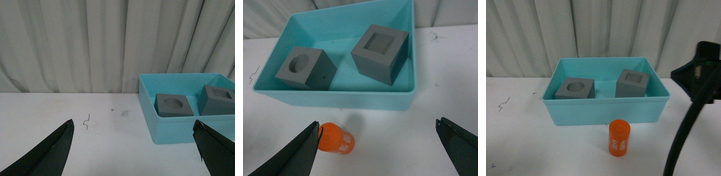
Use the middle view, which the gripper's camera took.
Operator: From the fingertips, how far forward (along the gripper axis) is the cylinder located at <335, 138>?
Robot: Around 8.2 cm.
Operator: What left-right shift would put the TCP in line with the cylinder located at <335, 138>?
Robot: 4.8 cm to the left.
